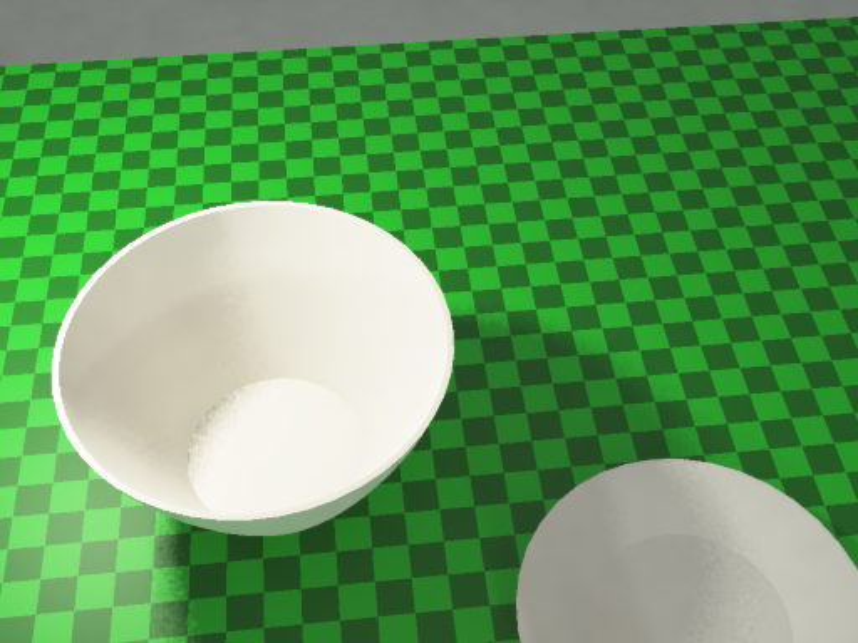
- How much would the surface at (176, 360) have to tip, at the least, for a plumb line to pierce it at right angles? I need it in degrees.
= 64
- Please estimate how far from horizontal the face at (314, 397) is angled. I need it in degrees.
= 0
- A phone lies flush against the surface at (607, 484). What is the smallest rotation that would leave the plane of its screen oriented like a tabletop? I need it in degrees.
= 20
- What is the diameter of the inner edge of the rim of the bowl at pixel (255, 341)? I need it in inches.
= 8.4
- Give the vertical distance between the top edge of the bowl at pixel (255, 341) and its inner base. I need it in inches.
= 4.5
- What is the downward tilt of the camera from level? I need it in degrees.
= 51
